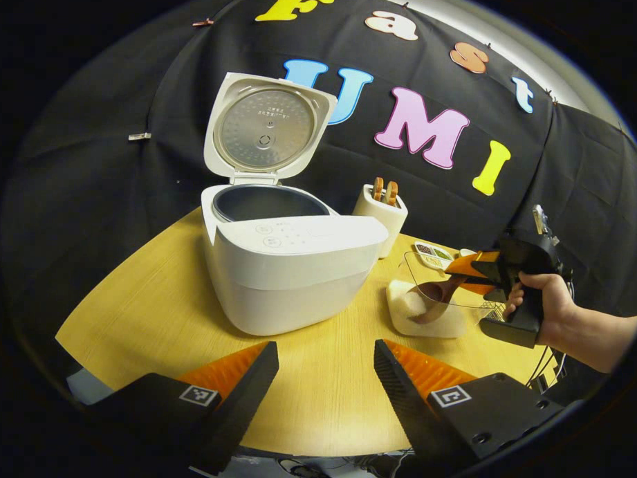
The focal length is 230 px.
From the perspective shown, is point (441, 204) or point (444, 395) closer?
point (444, 395)

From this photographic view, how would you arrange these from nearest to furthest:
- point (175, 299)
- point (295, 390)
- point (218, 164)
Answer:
point (295, 390), point (175, 299), point (218, 164)

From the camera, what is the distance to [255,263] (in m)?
0.203

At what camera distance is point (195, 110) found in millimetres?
604

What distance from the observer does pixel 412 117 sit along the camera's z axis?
0.652 meters

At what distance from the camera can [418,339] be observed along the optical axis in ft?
1.163

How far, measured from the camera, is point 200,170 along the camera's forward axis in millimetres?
733

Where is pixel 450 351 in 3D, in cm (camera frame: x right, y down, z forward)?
(26.5, 25.6, 33.2)

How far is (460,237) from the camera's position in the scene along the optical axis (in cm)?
88.1

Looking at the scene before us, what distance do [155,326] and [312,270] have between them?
0.259m

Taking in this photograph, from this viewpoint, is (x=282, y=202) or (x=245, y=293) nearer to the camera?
(x=245, y=293)

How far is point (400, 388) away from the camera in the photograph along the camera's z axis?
3.19 inches

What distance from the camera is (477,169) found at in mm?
724

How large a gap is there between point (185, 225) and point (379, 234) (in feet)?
1.532

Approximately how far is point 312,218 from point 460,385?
23.7cm

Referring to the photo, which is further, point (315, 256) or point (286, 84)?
point (286, 84)

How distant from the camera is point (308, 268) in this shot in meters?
0.229

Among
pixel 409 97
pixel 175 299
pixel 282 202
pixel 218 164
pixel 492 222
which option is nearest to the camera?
pixel 175 299

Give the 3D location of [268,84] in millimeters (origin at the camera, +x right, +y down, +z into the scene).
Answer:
(-91, -315, 296)

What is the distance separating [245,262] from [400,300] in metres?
0.318

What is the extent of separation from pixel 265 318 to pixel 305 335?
9.5cm

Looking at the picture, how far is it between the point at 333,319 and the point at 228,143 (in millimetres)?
414

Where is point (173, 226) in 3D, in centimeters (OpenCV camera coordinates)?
(-36.5, -3.8, 47.3)
